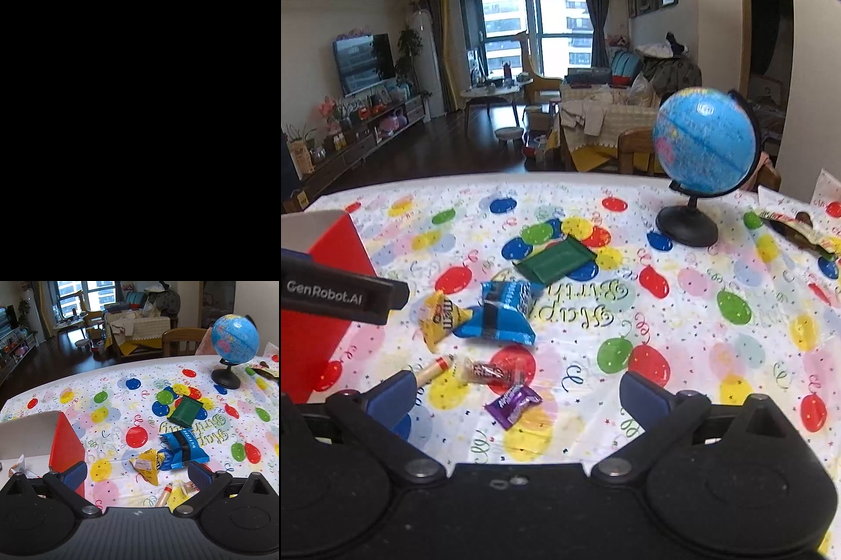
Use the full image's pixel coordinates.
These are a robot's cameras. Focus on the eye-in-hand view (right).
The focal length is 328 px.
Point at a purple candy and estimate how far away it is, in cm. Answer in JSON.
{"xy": [512, 404], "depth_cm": 25.8}
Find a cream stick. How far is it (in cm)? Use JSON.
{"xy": [435, 370], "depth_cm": 28.9}
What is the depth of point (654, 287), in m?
0.34
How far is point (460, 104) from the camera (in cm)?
417.0
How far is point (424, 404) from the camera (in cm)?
27.2
